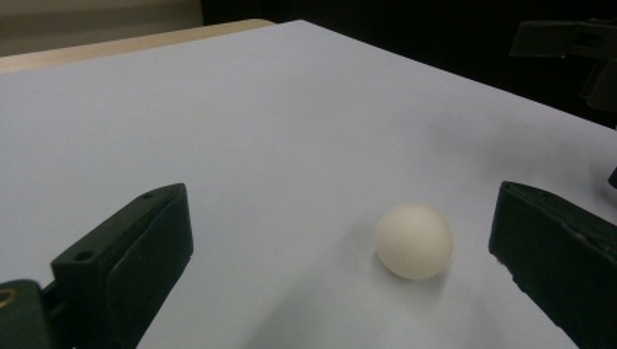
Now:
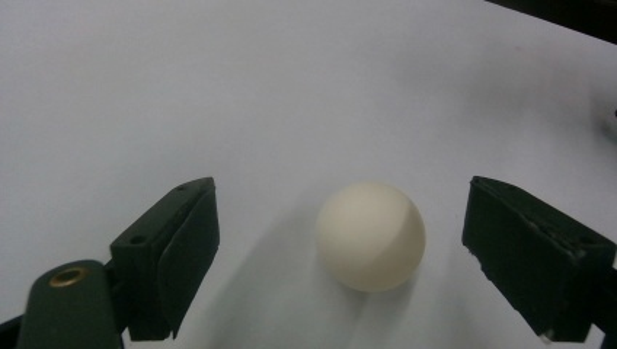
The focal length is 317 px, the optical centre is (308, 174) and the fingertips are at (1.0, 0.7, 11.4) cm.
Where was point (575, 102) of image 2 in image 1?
[577, 172]
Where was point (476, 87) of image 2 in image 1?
[493, 154]
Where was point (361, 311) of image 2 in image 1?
[403, 294]
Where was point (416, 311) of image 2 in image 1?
[446, 300]
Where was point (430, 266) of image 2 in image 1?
[455, 272]
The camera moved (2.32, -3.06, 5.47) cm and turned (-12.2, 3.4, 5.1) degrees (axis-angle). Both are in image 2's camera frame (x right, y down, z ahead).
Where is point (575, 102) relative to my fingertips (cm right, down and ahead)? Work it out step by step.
Match in image 1: (577, 172)
Lens distortion: small
Without the rotation = (577, 172) rotated by (12.2, -3.4, -5.1) degrees = (550, 82)
Disparity in x = 550 − 575 = -25 px
Pixels from centre = 550 − 308 = 242 px
Depth = (focal length × move right − pixels from centre × move ahead) / disparity = (317 × 2.32 − 242 × 5.47) / (-25) = (735.44 − 1323.74) / (-25) = -588.3 / (-25) = 23.5 cm
Right of the camera ≈ 20.0 cm
Down from the camera ≈ -5.4 cm
From the fingertips = (right, down, depth) − fingertips = (20.0, -5.4, 23.5) − (1.0, 0.7, 11.4) = (19.0, -6.1, 12.1) cm
Between the fingers? no
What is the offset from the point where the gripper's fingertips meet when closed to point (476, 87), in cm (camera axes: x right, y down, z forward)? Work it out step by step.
Match in image 1: (493, 154)
Lens distortion: small
Without the rotation = (493, 154) rotated by (12.2, -3.4, -5.1) degrees = (470, 70)
Disparity in y = 70 − 87 = -17 px
Pixels from centre = 70 − 174 = -104 px
Depth = (focal length × move down − pixels from centre × move ahead) / disparity = (317 × (-3.06) − (-104) × 5.47) / (-17) = (-970.02 − (-568.88)) / (-17) = -401.14 / (-17) = 23.6 cm
Right of the camera = (x − centre x) × depth / focal length = (476 − 308) × 23.6 / 317 = 12.5 cm
Down from the camera = (y − centre y) × depth / focal length = (87 − 174) × 23.6 / 317 = -6.5 cm
From the fingertips = (right, down, depth) − fingertips = (12.5, -6.5, 23.6) − (1.0, 0.7, 11.4) = (11.5, -7.2, 12.2) cm
Between the fingers? no
